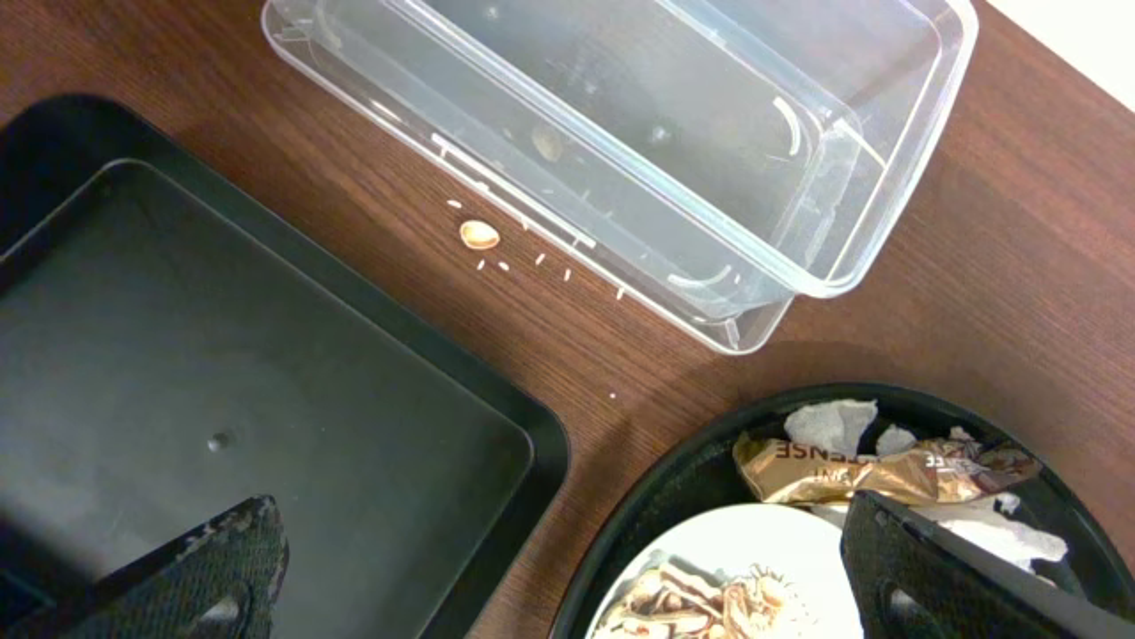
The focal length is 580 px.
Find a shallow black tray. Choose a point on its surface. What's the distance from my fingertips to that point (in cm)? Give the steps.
Where the fingertips would meet: pixel (564, 525), depth ≈ 9.5 cm
Shallow black tray: pixel (195, 331), depth ≈ 26.6 cm
Ahead = object depth − fingertip depth = 26.6 − 9.5 = 17.1 cm
Right of the fingertips ≈ -17.3 cm
Down from the fingertips ≈ -2.9 cm
Straight-line distance = √(ahead² + right² + down²) = √(17.1² + (-17.3)² + (-2.9)²) = 24.5 cm
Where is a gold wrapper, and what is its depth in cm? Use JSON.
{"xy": [944, 473], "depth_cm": 28.1}
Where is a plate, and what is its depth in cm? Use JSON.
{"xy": [774, 538], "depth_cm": 28.4}
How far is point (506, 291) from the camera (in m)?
0.305
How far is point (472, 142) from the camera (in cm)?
31.1
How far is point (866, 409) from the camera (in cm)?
31.5
